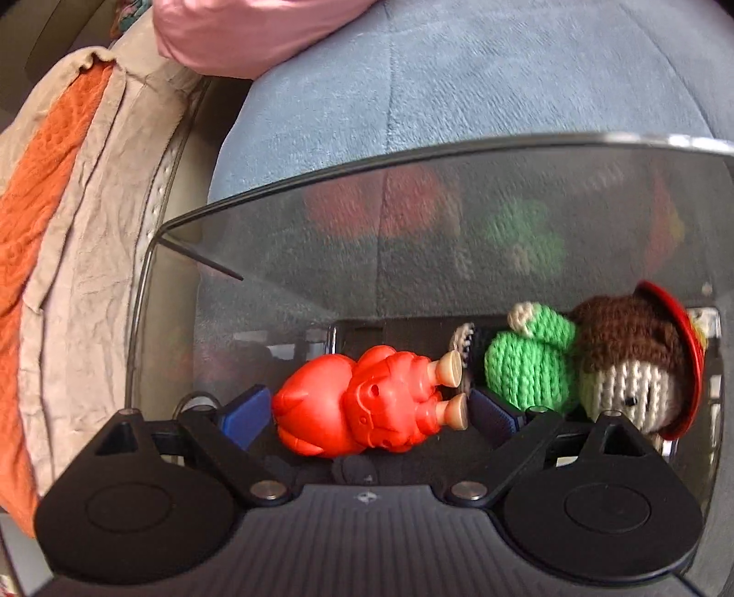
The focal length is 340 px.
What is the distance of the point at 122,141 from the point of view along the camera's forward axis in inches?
18.29

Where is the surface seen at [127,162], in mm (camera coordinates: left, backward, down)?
(450, -481, -274)

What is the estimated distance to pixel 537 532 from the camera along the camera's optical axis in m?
0.041

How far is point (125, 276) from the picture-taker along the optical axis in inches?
19.21

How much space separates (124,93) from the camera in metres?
0.446

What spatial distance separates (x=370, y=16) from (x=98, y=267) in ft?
1.801

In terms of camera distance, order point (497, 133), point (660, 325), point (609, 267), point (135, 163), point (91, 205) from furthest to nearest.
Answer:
point (135, 163) → point (91, 205) → point (497, 133) → point (609, 267) → point (660, 325)

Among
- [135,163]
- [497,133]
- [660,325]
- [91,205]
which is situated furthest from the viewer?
[135,163]

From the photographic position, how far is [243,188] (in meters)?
0.305

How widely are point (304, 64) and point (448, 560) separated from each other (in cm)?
44.1

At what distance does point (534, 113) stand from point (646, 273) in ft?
0.454

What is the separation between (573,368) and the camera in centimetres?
13.5

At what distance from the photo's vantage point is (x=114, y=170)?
457 mm

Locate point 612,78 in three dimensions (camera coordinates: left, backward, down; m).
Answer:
(-0.196, -0.177, -0.187)

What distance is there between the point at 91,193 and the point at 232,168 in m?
0.344

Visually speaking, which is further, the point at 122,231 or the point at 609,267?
the point at 122,231

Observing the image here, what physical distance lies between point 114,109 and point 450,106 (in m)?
0.624

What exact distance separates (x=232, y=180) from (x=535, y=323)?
311 millimetres

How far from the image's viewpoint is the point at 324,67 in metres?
0.308

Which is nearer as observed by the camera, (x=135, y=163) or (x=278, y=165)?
(x=278, y=165)

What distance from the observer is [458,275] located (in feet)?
0.659

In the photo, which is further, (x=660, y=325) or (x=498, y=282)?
(x=498, y=282)

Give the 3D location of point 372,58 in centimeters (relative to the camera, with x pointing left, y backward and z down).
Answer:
(-0.3, -28.2, -25.6)
